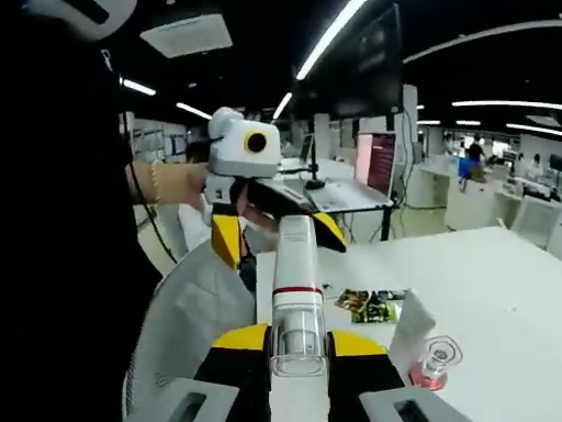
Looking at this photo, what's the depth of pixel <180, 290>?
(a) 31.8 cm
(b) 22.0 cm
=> a
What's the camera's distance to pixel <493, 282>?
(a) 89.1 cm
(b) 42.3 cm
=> b
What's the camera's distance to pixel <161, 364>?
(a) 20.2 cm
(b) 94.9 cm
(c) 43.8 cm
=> a
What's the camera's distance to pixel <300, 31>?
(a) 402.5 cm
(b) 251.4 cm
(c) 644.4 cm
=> b
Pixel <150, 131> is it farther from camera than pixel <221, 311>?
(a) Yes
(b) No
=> a
